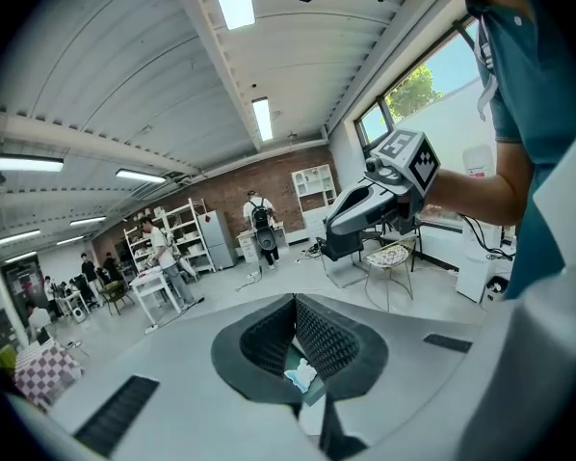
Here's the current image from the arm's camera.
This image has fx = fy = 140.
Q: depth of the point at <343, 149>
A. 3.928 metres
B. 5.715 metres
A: A
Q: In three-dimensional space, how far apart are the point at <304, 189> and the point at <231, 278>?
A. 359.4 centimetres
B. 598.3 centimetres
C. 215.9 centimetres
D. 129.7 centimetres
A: A
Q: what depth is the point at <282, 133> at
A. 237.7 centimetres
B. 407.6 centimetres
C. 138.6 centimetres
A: B
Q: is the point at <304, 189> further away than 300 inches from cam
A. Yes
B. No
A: B
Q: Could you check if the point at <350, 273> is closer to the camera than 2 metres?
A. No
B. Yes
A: A
